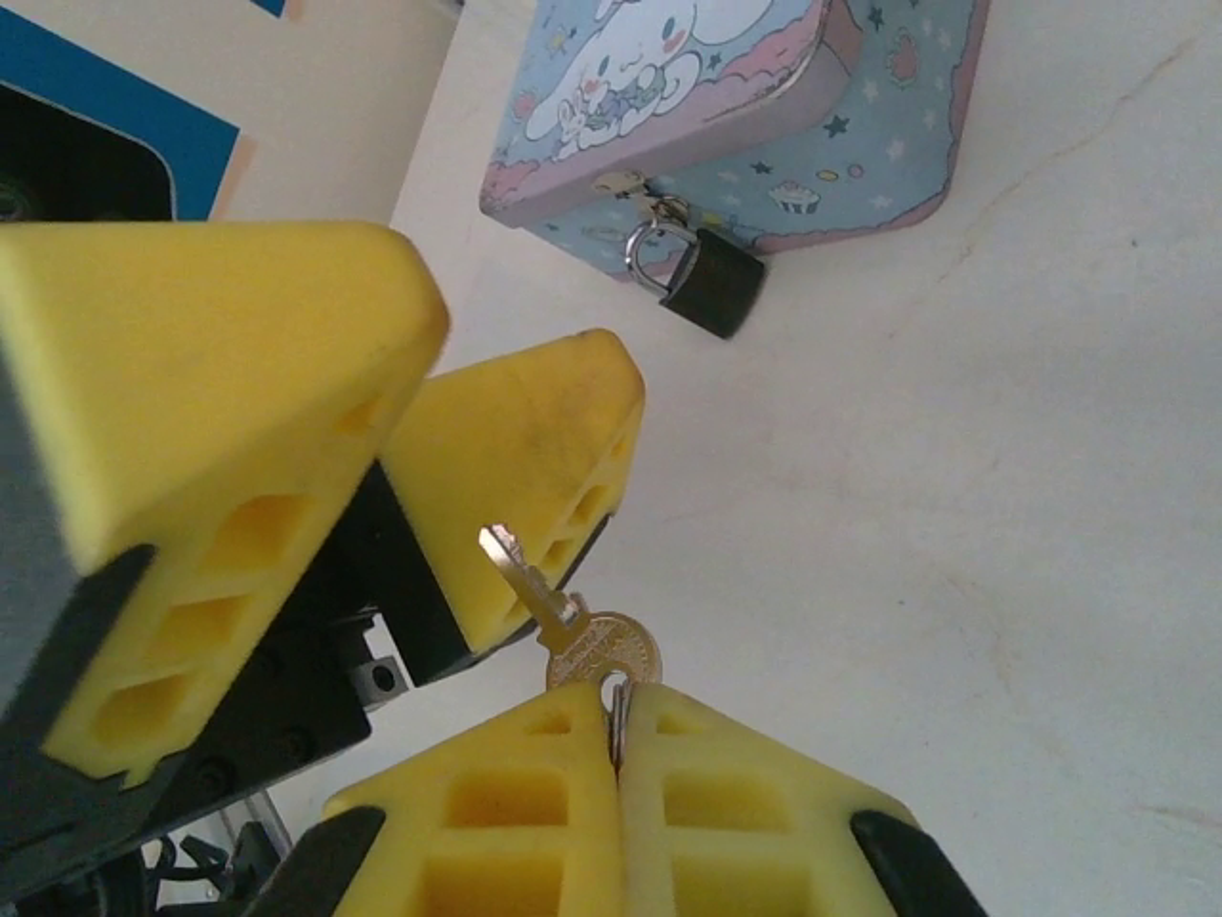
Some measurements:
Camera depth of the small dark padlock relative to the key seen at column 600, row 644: farther.
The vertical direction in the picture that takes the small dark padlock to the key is down.
